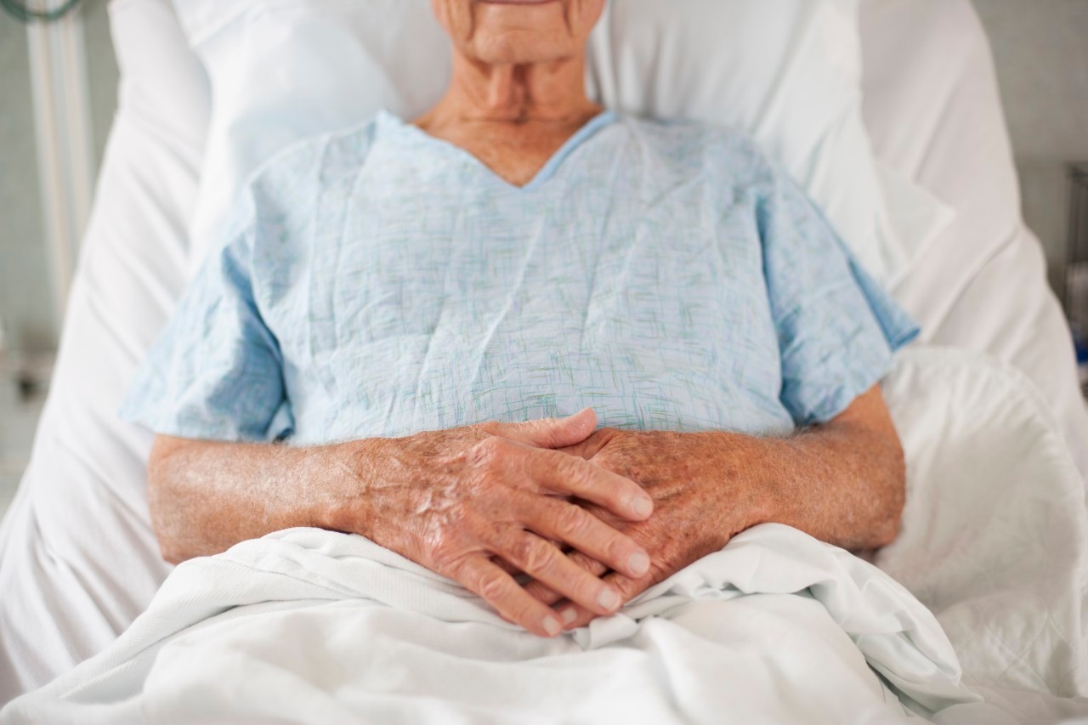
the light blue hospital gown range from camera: 1046 millimetres
